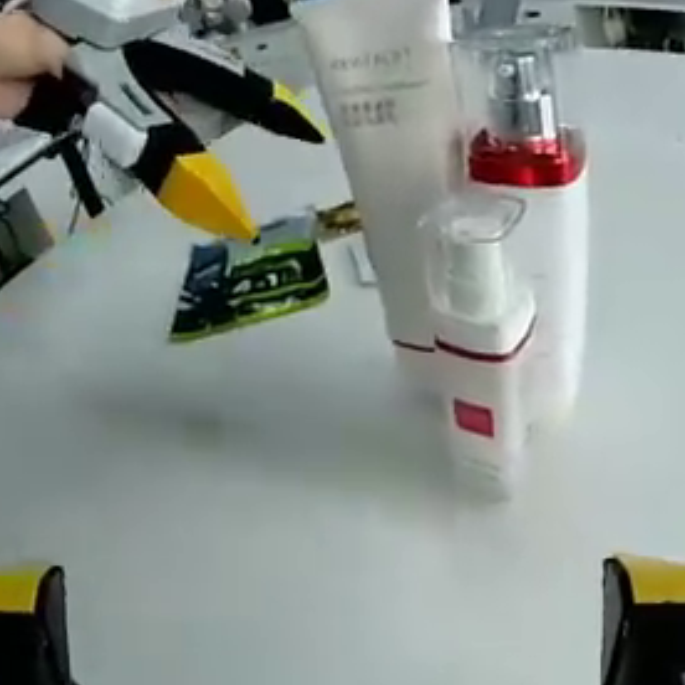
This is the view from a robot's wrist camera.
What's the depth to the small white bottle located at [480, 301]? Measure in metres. Maybe 0.144 metres.
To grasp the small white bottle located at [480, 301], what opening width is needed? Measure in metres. Maybe 0.030 metres.
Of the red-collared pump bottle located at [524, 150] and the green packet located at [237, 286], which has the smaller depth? The red-collared pump bottle, I think.
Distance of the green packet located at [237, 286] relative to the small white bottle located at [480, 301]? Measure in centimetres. Estimated: 27.3 centimetres.
